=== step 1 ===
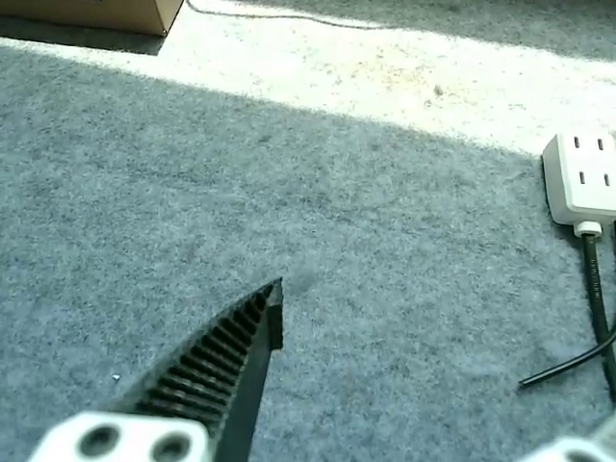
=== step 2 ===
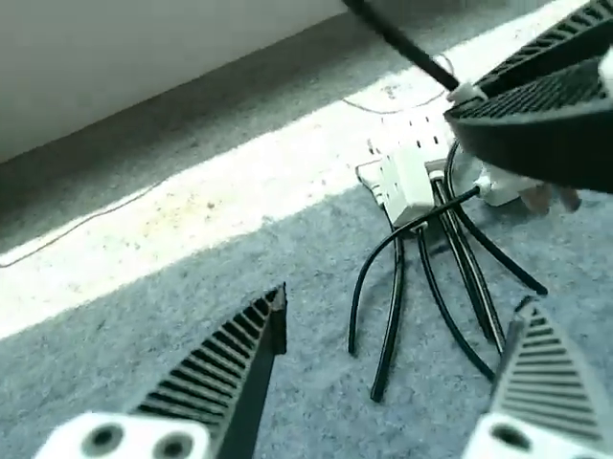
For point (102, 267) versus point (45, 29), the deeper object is point (45, 29).
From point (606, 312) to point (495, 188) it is 8.6 centimeters.
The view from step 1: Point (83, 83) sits 27.1 centimeters from the camera.
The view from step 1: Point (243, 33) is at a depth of 29.4 centimeters.
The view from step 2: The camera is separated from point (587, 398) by 7.9 centimeters.
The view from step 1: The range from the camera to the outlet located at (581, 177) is 21.9 centimeters.
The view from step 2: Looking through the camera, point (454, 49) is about 37.6 centimeters away.
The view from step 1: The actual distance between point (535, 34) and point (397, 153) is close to 14.5 centimeters.
